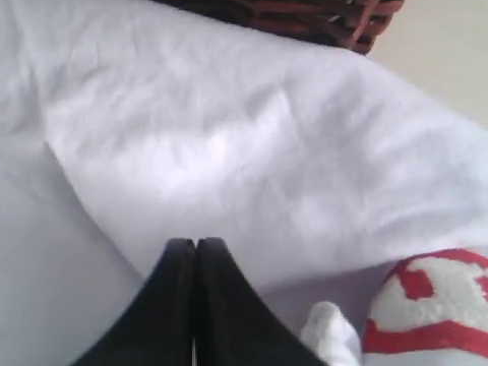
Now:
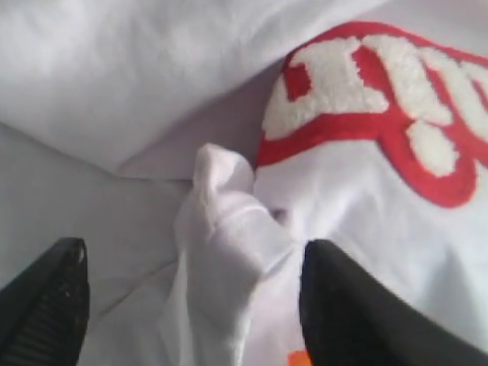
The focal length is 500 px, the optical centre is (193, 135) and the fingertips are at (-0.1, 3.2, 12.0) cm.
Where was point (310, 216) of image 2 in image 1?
out of view
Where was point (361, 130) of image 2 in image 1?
out of view
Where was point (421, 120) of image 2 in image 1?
out of view
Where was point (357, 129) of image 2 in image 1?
[486, 347]
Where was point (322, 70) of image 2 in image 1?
[446, 282]
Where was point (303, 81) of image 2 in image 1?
[425, 286]
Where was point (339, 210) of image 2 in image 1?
out of view
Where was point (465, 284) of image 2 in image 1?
out of view
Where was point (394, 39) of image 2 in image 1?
out of view
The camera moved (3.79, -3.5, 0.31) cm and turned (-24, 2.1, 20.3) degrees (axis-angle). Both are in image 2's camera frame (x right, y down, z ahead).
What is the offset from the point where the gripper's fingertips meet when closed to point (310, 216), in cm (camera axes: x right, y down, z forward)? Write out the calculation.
In image 1: out of view, so can't triangulate
Depth: about 15.6 cm
Right of the camera = (x - centre x) * depth / focal length = (310 - 193) * 15.6 / 500 = 3.7 cm
Down from the camera = (y - centre y) * depth / focal length = (216 - 135) * 15.6 / 500 = 2.5 cm
Offset = (right, down, depth) - fingertips = (3.7, 2.5, 15.6) - (-0.1, 3.2, 12.0) = (3.8, -0.7, 3.6) cm
Between the fingers? no
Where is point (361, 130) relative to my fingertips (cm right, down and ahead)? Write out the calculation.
In image 1: out of view, so can't triangulate
Depth: about 16.5 cm
Right of the camera = (x - centre x) * depth / focal length = (361 - 193) * 16.5 / 500 = 5.5 cm
Down from the camera = (y - centre y) * depth / focal length = (130 - 135) * 16.5 / 500 = -0.2 cm
Offset = (right, down, depth) - fingertips = (5.5, -0.2, 16.5) - (-0.1, 3.2, 12.0) = (5.6, -3.4, 4.5) cm
Between the fingers? no
